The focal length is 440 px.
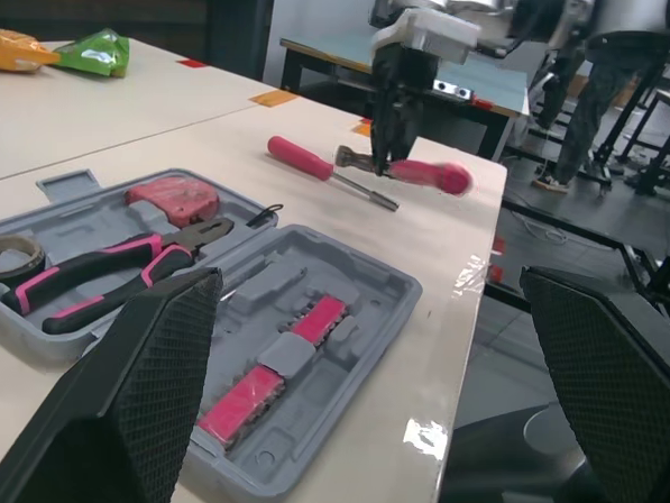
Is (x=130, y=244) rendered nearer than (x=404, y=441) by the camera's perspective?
No

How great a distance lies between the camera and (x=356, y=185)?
19.40 inches

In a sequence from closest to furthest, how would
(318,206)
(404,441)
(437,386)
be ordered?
(404,441) < (437,386) < (318,206)

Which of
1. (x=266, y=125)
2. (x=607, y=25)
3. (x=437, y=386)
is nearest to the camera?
(x=437, y=386)

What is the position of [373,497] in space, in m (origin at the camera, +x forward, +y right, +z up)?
(0.201, 0.017, -0.112)

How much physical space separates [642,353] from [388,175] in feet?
1.045

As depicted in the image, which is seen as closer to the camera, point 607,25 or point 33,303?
point 33,303

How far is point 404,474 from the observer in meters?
0.215

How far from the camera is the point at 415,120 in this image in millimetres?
361

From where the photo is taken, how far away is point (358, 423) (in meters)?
0.233

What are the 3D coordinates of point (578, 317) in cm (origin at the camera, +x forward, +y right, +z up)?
(8.0, 4.4, -1.2)

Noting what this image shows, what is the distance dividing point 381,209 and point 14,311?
330 mm

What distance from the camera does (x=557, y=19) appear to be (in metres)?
0.344

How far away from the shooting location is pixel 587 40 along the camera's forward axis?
1.133ft

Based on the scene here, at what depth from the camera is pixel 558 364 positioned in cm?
8.8

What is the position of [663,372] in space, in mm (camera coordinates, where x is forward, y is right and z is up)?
(62, 46, -17)

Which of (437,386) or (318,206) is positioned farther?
(318,206)

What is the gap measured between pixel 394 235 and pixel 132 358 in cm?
37.1

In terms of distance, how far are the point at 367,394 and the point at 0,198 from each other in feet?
1.010

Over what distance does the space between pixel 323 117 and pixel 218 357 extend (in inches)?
21.75

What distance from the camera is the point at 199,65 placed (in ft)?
2.702

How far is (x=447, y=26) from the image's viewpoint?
309 millimetres

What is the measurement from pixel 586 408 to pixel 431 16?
0.988 feet
